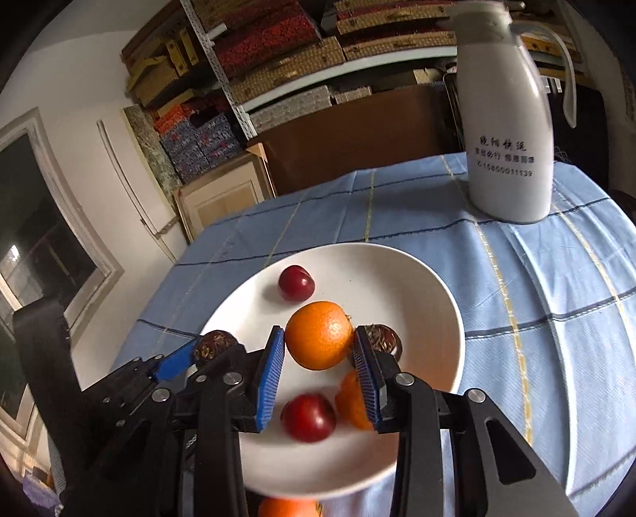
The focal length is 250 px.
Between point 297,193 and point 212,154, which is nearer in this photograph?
point 297,193

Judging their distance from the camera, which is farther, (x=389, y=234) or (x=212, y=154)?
(x=212, y=154)

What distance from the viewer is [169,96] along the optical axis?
99.5 centimetres

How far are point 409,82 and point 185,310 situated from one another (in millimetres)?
1135

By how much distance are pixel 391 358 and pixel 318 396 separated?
3.39 inches

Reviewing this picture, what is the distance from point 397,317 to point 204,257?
0.431 meters

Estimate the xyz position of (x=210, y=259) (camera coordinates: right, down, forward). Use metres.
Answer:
(-0.226, -0.023, 0.470)

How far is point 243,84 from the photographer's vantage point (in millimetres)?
836

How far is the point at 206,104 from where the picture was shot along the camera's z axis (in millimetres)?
1182

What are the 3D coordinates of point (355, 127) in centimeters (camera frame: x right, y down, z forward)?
(15.3, -61.5, 91.7)

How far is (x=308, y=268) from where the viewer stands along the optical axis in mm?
292

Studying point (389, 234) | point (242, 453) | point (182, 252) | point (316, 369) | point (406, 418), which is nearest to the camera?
point (406, 418)

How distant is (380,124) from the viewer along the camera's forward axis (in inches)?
34.78

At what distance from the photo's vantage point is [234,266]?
1.354 ft

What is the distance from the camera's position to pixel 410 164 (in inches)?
18.21

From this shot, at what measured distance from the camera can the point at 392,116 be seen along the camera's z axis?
84.9 centimetres

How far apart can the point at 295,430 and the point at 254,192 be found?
1.141 metres
